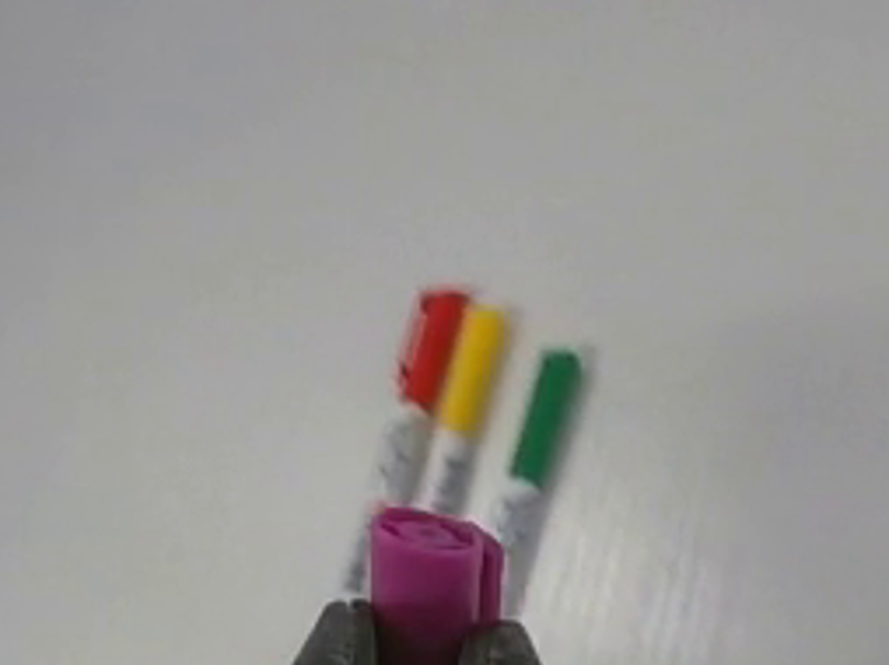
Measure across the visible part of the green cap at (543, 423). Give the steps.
True size ≈ 4.1 cm
Edges: (526, 482), (566, 352)
Size in pixels = sqrt((566 - 526)^2 + (482 - 352)^2) = 136 px
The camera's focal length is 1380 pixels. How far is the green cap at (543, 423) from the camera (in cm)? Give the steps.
Distance from the camera = focal length * true size / size in pixels = 1380 * 4.1 / 136 = 41.6 cm
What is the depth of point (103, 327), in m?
0.550
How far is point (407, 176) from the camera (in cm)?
48.6
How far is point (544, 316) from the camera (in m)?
0.430
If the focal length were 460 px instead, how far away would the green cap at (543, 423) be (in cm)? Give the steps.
Distance from the camera = focal length * true size / size in pixels = 460 * 4.1 / 136 = 13.9 cm
